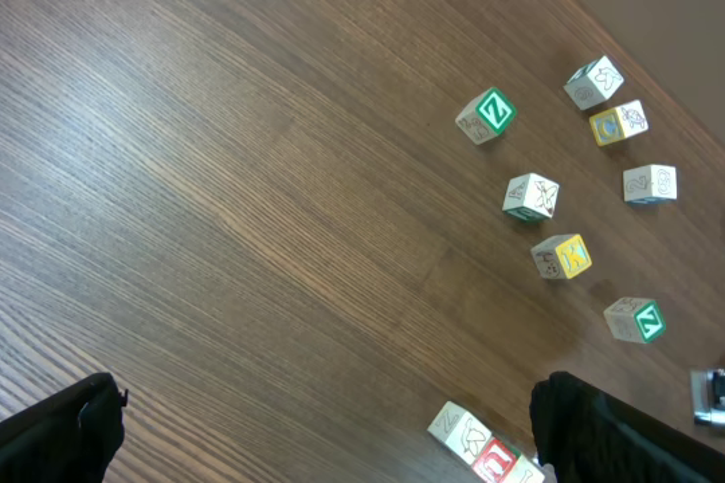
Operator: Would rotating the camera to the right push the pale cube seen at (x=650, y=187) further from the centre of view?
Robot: no
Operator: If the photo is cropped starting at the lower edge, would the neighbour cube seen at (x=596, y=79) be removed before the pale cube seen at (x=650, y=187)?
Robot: no
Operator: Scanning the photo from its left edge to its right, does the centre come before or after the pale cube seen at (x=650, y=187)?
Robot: before
